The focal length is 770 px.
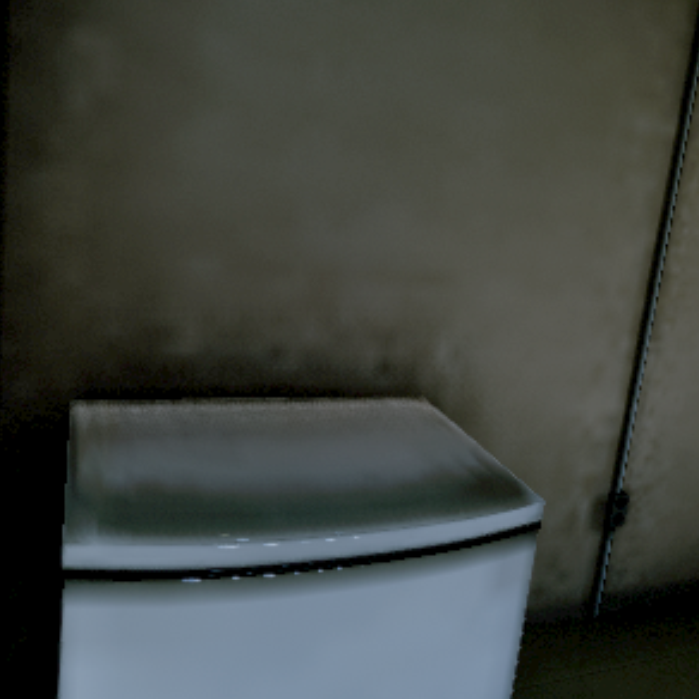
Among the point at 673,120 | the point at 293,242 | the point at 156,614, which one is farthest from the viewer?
the point at 673,120

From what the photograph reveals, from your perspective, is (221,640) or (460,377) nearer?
(221,640)

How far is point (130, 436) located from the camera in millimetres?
1849

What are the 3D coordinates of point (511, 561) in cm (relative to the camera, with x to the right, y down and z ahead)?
(36, 46, 167)

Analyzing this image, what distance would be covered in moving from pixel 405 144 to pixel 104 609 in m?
1.44

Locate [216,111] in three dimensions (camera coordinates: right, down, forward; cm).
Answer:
(-33, -63, 206)

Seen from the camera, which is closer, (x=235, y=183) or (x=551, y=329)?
(x=235, y=183)

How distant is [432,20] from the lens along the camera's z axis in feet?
7.03

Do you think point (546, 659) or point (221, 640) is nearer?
point (221, 640)

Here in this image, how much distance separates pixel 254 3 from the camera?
79.1 inches

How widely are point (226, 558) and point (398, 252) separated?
1.16 meters

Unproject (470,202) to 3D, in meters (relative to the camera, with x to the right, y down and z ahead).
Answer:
(0.39, -0.46, 2.33)

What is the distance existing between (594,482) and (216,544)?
1.80 metres

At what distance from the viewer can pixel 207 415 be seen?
2020 mm

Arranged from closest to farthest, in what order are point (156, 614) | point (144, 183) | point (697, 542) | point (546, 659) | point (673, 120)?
point (156, 614)
point (144, 183)
point (673, 120)
point (546, 659)
point (697, 542)

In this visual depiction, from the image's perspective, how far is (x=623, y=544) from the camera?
292 cm

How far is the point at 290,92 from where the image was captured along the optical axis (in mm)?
2095

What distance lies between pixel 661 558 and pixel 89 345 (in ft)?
7.54

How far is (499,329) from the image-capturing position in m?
2.49

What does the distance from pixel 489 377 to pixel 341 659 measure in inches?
47.4

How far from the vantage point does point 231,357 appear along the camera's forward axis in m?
2.26

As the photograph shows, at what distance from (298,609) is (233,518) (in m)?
0.21

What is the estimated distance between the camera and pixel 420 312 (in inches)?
94.1
